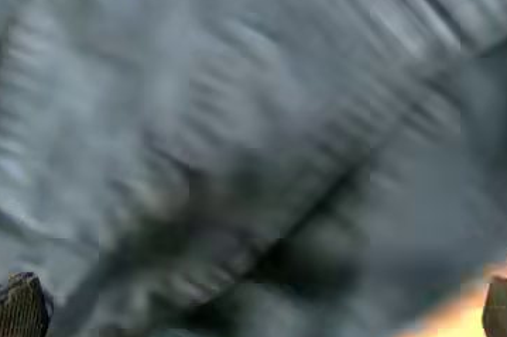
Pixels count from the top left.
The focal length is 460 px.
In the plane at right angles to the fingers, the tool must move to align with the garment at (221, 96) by 2 centimeters left and 2 centimeters up.
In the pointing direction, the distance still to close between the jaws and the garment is 7 centimeters.
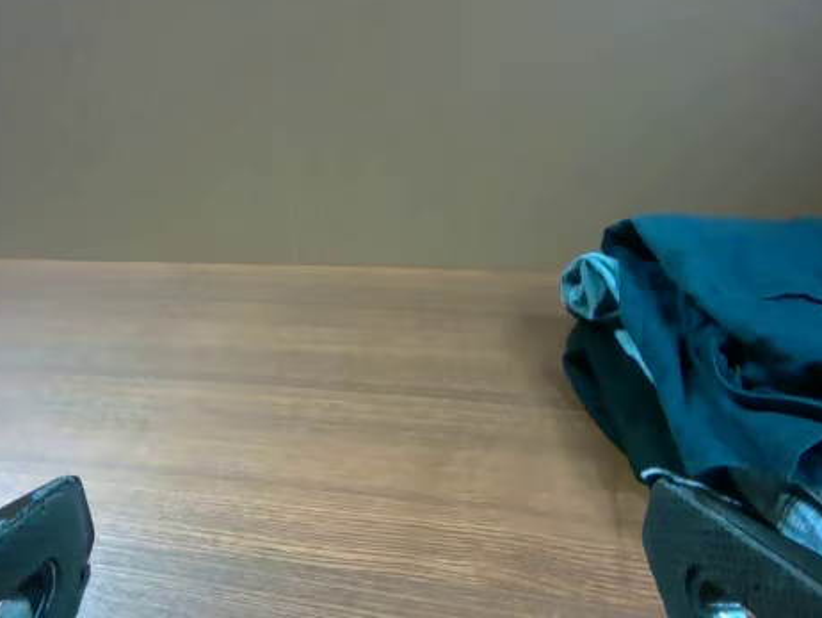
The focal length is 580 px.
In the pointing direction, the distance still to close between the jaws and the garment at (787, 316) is 20 centimeters.
